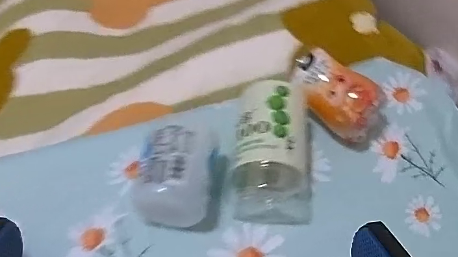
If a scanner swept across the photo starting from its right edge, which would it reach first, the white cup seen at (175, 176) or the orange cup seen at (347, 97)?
The orange cup
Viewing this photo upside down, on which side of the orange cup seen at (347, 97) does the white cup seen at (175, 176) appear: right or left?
Right
